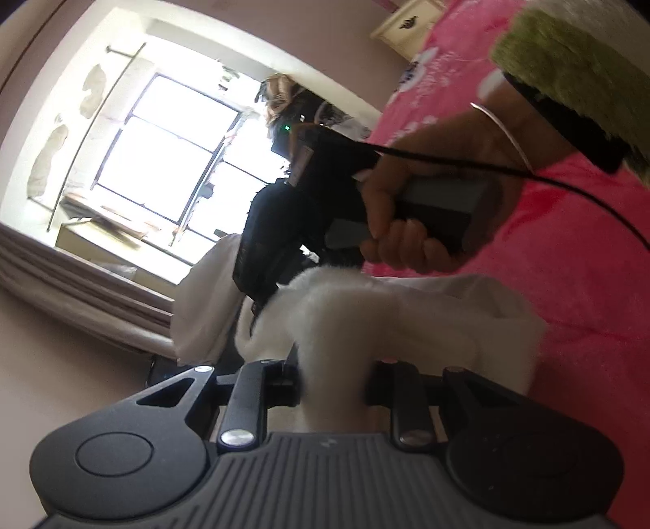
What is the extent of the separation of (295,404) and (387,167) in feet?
0.444

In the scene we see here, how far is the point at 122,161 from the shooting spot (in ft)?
8.257

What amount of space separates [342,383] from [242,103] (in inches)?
132.26

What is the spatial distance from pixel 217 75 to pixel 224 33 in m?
1.106

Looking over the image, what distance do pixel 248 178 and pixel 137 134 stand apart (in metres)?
1.385

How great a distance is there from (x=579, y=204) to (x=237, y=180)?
3224 millimetres

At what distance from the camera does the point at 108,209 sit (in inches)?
82.08

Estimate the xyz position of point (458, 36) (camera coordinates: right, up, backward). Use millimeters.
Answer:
(358, 656, -568)

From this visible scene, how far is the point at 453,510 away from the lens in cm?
3.8

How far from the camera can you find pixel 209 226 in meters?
3.035

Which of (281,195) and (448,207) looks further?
(281,195)

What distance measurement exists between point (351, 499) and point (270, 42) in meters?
1.887

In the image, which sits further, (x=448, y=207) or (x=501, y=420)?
(x=448, y=207)

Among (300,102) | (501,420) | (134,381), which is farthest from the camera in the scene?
(300,102)

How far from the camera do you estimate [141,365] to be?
1318mm

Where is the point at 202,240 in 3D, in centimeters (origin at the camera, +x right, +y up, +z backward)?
(-132.2, 40.7, -302.6)

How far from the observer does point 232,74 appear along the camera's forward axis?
2126 mm

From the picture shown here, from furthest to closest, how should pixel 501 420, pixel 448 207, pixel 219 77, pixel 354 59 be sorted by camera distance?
pixel 219 77
pixel 354 59
pixel 448 207
pixel 501 420

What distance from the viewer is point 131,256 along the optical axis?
169.2cm

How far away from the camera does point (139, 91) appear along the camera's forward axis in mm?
2238

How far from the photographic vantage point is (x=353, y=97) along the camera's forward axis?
1557 mm

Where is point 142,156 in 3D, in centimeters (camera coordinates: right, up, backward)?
(-195.3, 130.3, -260.0)

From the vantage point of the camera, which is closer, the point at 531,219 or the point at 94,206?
the point at 531,219
